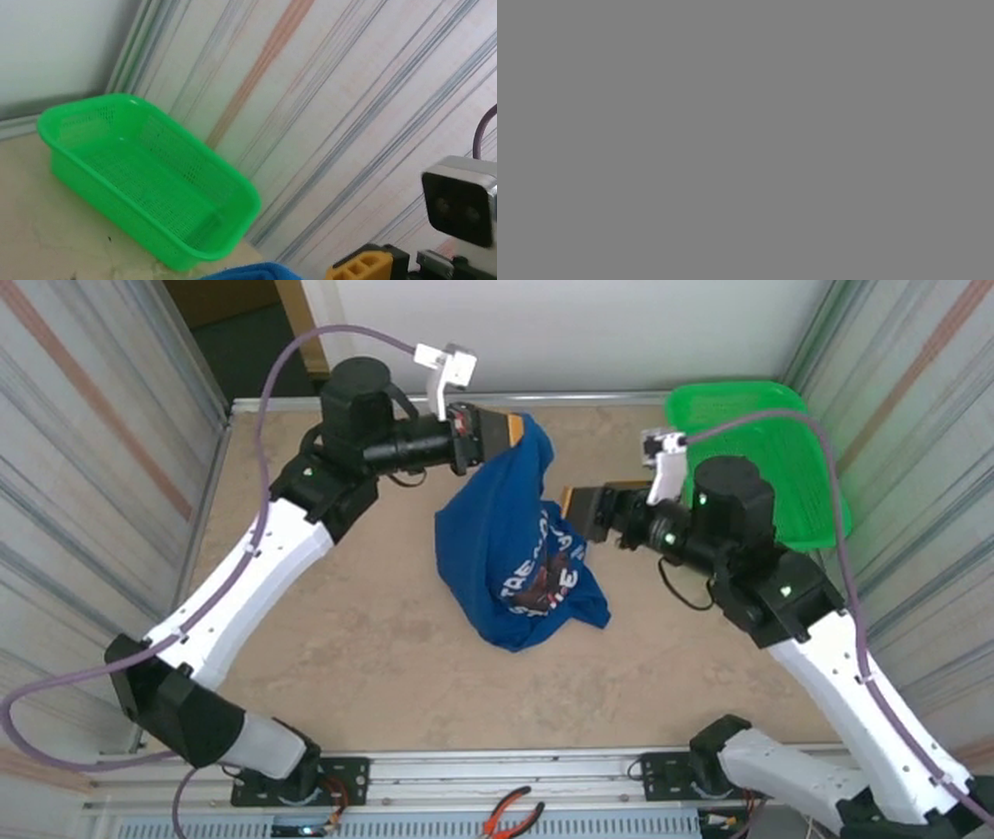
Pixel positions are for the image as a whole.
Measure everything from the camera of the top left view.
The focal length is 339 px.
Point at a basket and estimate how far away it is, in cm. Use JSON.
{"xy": [148, 182], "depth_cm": 69.1}
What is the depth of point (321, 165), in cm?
70.2
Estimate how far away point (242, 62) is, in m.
0.681
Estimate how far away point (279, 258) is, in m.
0.812
